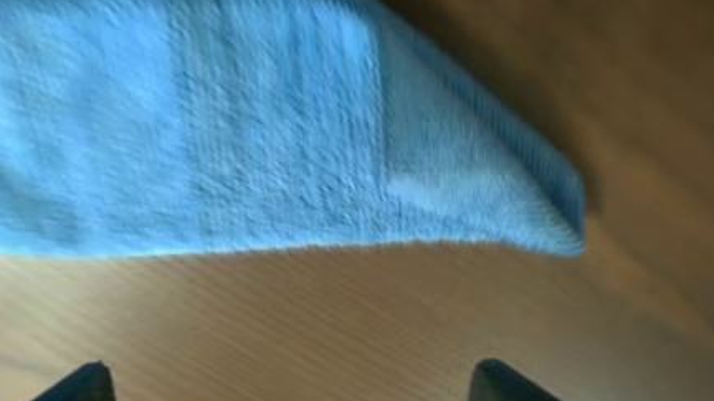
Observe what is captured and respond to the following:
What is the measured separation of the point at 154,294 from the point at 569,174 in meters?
0.164

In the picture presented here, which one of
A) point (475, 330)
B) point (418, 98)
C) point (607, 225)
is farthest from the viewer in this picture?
point (475, 330)

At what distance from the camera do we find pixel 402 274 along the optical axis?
213mm

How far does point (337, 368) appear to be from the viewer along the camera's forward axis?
0.234 metres

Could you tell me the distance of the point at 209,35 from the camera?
16.4 centimetres

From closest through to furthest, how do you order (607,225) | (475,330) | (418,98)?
(418,98)
(607,225)
(475,330)

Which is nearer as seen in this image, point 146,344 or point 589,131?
point 589,131

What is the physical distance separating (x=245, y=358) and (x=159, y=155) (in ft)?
0.330

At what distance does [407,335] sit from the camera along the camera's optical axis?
22.7 cm

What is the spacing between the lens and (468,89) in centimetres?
17.8

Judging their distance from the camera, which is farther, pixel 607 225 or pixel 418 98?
pixel 607 225

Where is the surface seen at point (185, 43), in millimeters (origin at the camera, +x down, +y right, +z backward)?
(-50, -55, -165)

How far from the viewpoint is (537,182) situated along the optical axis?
187 millimetres

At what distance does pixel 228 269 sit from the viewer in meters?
0.209

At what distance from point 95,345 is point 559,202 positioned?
19.8 centimetres

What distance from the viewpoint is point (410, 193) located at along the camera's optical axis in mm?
181

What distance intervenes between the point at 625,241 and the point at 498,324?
56 mm

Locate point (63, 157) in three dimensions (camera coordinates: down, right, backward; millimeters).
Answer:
(-15, -105, -180)

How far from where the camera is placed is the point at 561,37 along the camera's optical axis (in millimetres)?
176

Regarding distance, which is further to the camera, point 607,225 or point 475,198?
point 607,225

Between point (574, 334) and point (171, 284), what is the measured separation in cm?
16.5

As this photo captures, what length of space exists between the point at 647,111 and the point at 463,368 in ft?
0.401

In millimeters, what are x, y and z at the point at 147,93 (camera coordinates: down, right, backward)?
(-36, -70, -173)
